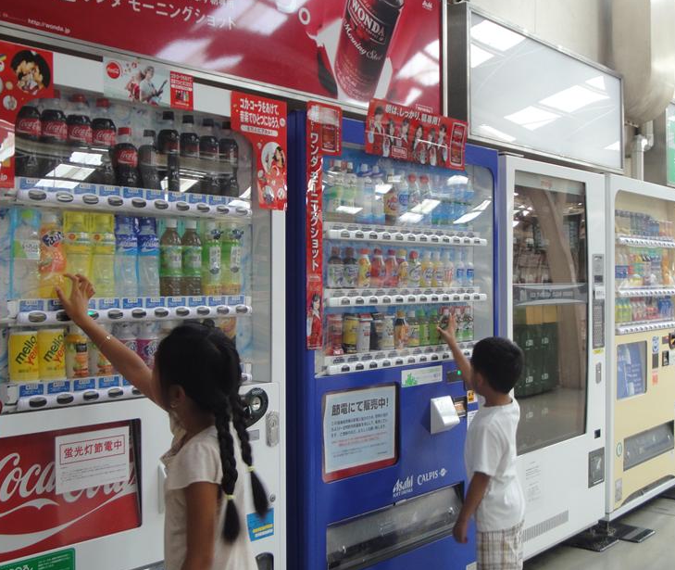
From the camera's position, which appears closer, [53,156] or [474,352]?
[53,156]

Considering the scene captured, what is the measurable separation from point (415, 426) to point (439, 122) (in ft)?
4.48

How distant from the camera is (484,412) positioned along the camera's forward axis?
2803 mm

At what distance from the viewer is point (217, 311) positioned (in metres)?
2.36

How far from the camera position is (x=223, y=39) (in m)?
2.63

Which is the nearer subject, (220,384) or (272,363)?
(220,384)

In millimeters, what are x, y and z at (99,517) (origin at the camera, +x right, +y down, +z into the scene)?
(-707, 690, 2088)

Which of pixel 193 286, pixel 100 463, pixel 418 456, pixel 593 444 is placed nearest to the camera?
pixel 100 463

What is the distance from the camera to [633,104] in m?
5.63

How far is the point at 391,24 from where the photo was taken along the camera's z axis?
3400mm

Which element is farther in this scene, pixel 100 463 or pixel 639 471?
pixel 639 471

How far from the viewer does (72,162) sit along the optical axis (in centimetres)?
218

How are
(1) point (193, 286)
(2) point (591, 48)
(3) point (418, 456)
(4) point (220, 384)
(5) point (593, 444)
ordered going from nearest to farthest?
(4) point (220, 384) < (1) point (193, 286) < (3) point (418, 456) < (5) point (593, 444) < (2) point (591, 48)

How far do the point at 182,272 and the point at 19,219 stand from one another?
0.57 metres

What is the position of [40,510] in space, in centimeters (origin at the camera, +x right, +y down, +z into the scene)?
(-83, 63, 197)

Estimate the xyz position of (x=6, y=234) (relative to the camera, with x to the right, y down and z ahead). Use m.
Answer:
(-0.96, -0.15, 2.03)

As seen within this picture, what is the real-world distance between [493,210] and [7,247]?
2319 millimetres

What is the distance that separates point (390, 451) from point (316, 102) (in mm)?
1503

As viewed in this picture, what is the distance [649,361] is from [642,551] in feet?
4.37

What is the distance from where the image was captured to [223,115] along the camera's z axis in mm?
2360

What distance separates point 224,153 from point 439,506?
74.2 inches

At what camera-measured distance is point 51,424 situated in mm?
1965

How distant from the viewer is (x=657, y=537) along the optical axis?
436 centimetres
